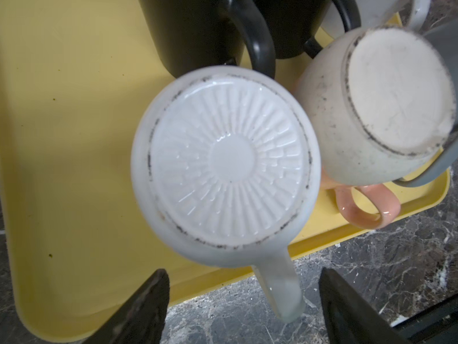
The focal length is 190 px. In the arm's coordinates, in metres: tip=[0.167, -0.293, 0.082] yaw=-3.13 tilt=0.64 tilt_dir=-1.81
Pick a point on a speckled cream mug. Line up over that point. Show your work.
Speckled cream mug: at (389, 112)
Where the gripper would land: (226, 249)
Offset right in the image ≈ 0.073 m
Offset up in the image ≈ 0.079 m
Image right, in the arm's axes = (cos(yaw), sin(yaw)) = (cos(-3.13), sin(-3.13)) = (-1.000, -0.012)
Image up, in the arm's axes = (-sin(yaw), cos(yaw)) = (0.012, -1.000)
Move = offset right × image right + offset up × image up = 0.073 × (-1.000, -0.012) + 0.079 × (0.012, -1.000) = (-0.072, -0.080) m
Target = tip + move = (0.167, -0.293) + (-0.072, -0.080) = (0.095, -0.373) m
Distance to move = √((-0.072)² + (-0.080)²) = 0.108 m
Lined up before the move (within 0.02 m)? 0.108 ≥ 0.02, so no
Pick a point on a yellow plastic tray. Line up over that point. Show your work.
Yellow plastic tray: at (60, 148)
Where the gripper would land: (226, 249)
Offset right in the image ≈ -0.131 m
Offset up in the image ≈ 0.077 m
Image right, in the arm's axes = (cos(yaw), sin(yaw)) = (cos(-3.13), sin(-3.13)) = (-1.000, -0.012)
Image up, in the arm's axes = (-sin(yaw), cos(yaw)) = (0.012, -1.000)
Move = offset right × image right + offset up × image up = -0.131 × (-1.000, -0.012) + 0.077 × (0.012, -1.000) = (0.132, -0.075) m
Target = tip + move = (0.167, -0.293) + (0.132, -0.075) = (0.299, -0.368) m
Distance to move = √(0.132² + (-0.075)²) = 0.152 m
Lined up before the move (within 0.02 m)? 0.152 ≥ 0.02, so no
